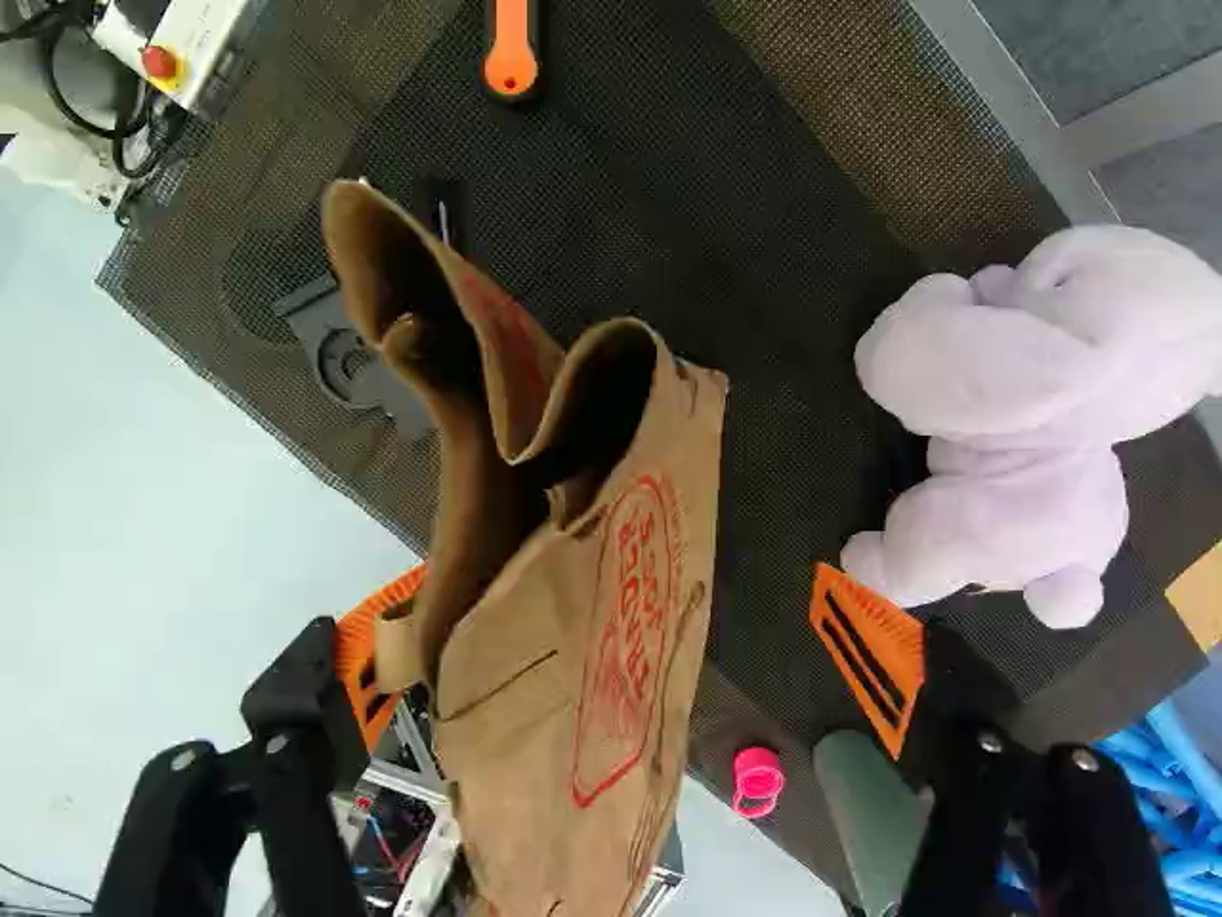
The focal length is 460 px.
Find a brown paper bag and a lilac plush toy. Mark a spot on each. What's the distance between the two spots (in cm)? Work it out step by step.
Brown paper bag: pixel (554, 629), depth: about 15.4 cm
Lilac plush toy: pixel (1045, 362), depth: about 24.6 cm
Offset in the image plane: about 27.9 cm
Depth offset = 24.6 - 15.4 = 9.2 cm
Distance = sqrt(offset in the image plane^2 + depth offset^2) = sqrt(27.9^2 + 9.2^2) = 29.4 cm
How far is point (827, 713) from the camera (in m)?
0.510
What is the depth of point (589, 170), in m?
0.368
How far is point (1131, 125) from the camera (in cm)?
30.2
